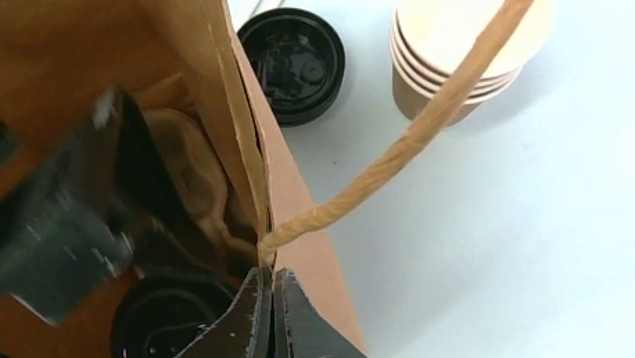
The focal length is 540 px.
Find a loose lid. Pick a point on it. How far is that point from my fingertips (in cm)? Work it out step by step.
Where the fingertips would meet: pixel (269, 271), depth ≈ 14.9 cm
Loose lid: pixel (294, 63), depth ≈ 43.6 cm
Forward = object depth - fingertip depth = 43.6 - 14.9 = 28.7 cm
Right of the fingertips ≈ 1.8 cm
Down from the fingertips ≈ -13.4 cm
Straight-line distance = √(forward² + right² + down²) = √(28.7² + 1.8² + (-13.4)²) = 31.7 cm
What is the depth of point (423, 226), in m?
0.421
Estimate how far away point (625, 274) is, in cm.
40.1
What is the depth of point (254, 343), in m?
0.093
